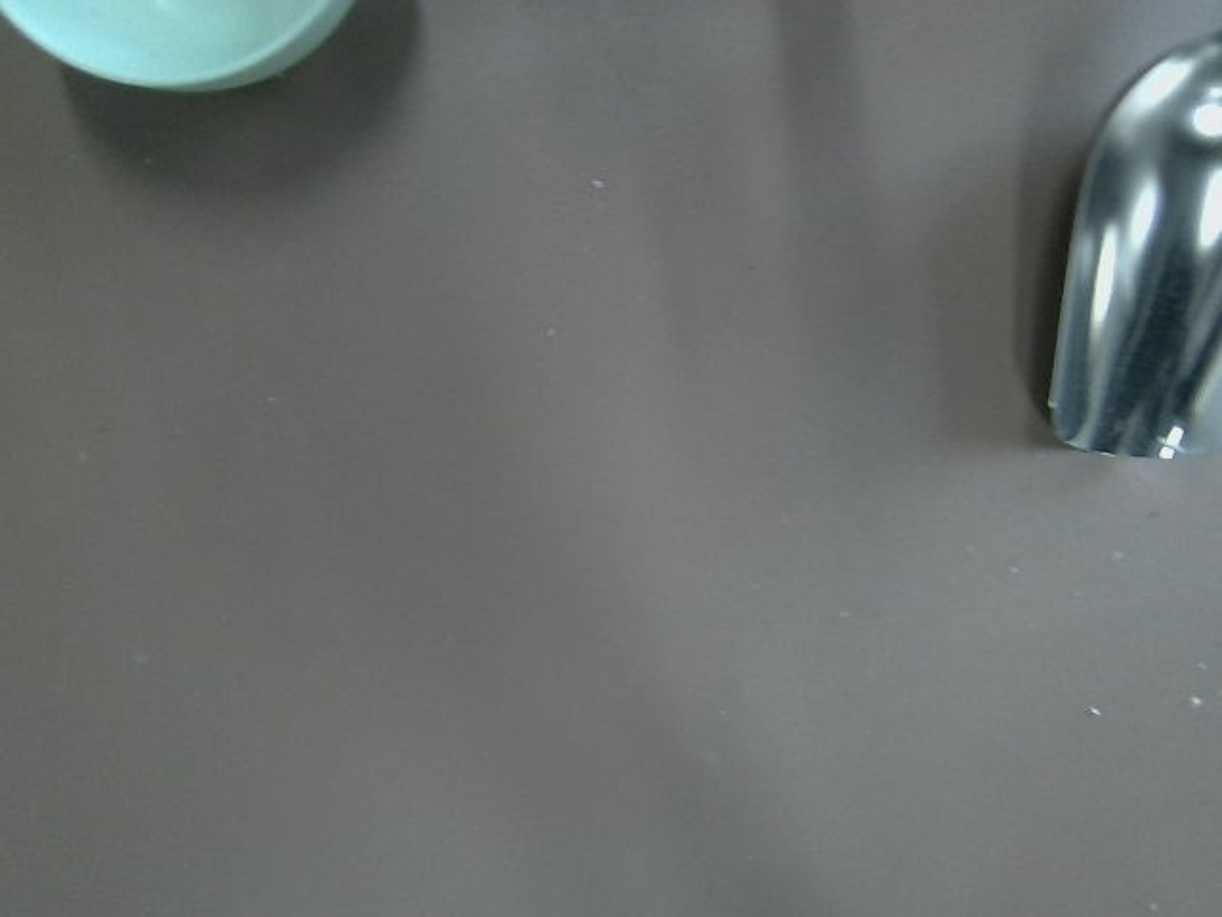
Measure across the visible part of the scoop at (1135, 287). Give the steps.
Real span ≈ 12.9 cm
Endpoints: (1135, 83), (1135, 455)
Span in pixels = 455 - 83 = 372 px
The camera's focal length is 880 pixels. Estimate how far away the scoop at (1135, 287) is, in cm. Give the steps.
Depth = focal length × real span / span in pixels = 880 × 12.9 / 372 = 30.5 cm
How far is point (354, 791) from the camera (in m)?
0.36
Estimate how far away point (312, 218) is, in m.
0.33
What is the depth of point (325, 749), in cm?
35.4
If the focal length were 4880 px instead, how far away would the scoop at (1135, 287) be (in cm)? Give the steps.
Depth = focal length × real span / span in pixels = 4880 × 12.9 / 372 = 169.2 cm
